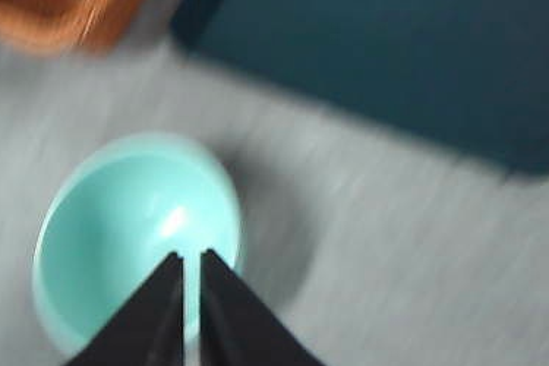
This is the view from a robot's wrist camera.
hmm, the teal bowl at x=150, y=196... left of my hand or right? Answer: Left.
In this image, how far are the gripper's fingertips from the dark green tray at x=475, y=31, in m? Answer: 0.314 m.
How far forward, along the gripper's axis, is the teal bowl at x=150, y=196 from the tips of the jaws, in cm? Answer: 23.8 cm.
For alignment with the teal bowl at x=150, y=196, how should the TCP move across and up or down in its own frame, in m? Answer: Left by 0.023 m, down by 0.113 m.
